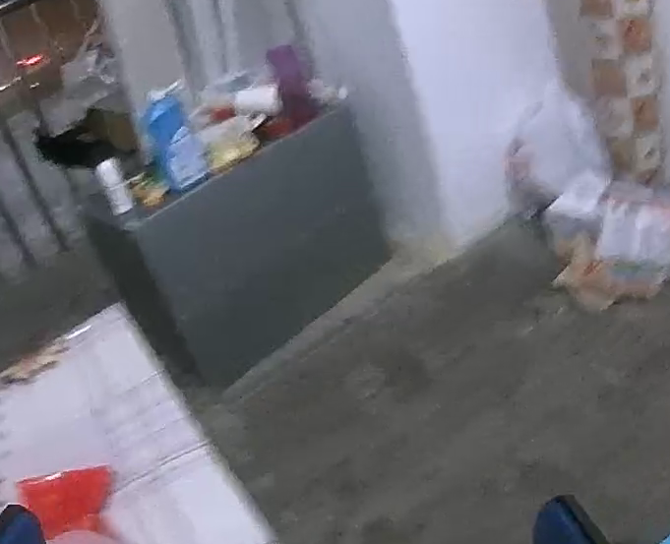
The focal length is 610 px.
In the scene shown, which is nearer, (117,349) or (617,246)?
(117,349)

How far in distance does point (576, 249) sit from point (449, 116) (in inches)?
16.26

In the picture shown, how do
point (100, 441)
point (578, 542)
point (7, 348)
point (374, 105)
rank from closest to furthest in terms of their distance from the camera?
point (578, 542) → point (100, 441) → point (374, 105) → point (7, 348)

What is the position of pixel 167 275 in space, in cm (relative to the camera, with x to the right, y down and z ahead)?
(-31.1, 0.4, 110.2)

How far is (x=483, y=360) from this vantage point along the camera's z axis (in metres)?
1.109

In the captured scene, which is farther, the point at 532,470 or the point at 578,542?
the point at 532,470

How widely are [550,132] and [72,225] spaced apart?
1914 millimetres

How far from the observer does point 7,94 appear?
83.13 inches

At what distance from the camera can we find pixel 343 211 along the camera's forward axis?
1.361 meters

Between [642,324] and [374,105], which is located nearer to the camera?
[642,324]

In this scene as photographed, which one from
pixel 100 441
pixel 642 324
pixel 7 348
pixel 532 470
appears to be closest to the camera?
pixel 100 441

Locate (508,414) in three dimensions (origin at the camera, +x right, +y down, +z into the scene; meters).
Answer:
(0.296, 0.235, 0.977)

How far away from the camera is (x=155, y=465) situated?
0.379 meters

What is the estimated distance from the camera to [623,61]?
1.243 meters

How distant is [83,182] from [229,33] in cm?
125.1

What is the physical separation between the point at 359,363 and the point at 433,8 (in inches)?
31.16

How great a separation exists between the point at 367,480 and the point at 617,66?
108.4 centimetres

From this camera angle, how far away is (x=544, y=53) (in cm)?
147.6

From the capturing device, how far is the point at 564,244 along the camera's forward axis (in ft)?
4.228

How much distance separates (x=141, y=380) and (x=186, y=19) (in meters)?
1.171

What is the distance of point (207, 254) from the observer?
1.147 metres

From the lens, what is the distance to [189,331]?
116.4 centimetres

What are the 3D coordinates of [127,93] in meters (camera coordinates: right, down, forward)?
(-0.474, -0.427, 1.319)
